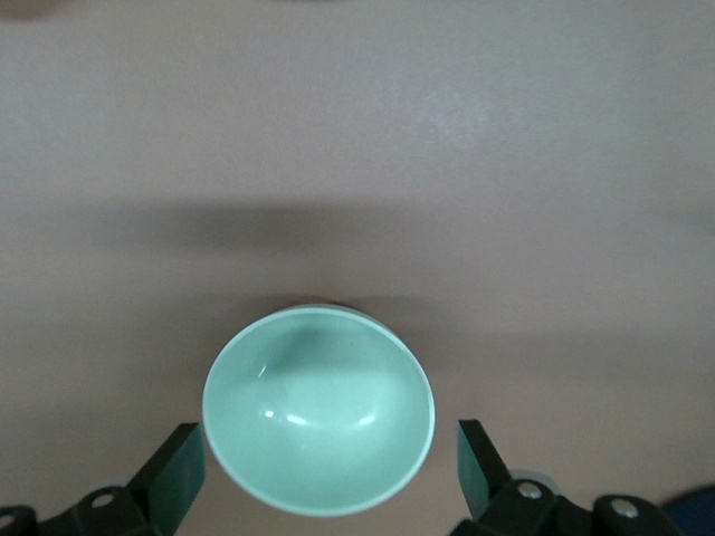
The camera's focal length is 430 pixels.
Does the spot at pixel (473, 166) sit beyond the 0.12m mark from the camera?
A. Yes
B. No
A
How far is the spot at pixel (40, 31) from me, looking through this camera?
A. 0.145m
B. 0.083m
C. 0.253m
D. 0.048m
C
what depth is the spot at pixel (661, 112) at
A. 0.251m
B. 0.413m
A
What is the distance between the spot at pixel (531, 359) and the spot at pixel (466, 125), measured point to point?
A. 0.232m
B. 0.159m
B
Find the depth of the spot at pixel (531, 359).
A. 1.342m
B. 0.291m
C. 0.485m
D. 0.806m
B
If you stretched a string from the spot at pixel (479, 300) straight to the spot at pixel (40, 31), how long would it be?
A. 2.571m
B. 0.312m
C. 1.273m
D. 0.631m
B
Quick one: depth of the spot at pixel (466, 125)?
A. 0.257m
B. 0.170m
A
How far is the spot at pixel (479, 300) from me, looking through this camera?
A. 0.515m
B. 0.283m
B
